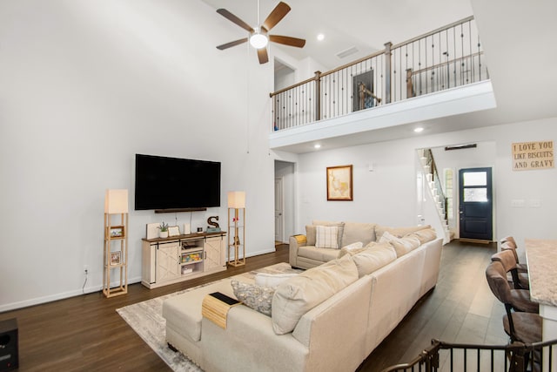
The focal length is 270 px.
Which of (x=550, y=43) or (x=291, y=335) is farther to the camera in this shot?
(x=550, y=43)

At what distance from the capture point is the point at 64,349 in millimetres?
2434

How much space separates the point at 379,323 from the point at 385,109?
345 cm

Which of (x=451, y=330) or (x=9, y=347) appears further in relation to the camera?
(x=451, y=330)

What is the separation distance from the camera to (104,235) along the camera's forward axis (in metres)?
3.94

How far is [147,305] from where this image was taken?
3.36 metres

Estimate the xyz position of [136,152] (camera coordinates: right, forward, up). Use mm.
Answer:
(-2290, 4270, 546)

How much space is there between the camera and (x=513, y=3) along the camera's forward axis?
1.61 meters

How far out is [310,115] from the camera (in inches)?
280

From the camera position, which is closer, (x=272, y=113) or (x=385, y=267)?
(x=385, y=267)

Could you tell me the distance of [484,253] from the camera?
627 centimetres

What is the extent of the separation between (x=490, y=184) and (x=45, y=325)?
395 inches

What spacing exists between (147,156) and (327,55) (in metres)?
5.48

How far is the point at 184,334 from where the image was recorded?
7.28 ft

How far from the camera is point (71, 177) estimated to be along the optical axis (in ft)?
12.0

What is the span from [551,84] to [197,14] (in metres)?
5.48

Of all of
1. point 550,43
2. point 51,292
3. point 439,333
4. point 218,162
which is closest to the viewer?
point 550,43

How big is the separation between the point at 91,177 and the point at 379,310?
160 inches

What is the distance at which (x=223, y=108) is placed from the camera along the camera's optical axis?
18.0 ft

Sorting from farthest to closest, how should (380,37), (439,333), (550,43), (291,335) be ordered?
1. (380,37)
2. (439,333)
3. (550,43)
4. (291,335)

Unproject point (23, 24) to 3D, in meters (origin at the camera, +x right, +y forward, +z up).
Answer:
(-3.24, 3.38, 2.05)

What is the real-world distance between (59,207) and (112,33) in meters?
2.72

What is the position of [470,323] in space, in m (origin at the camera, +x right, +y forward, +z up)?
(2.06, 2.84, -1.47)
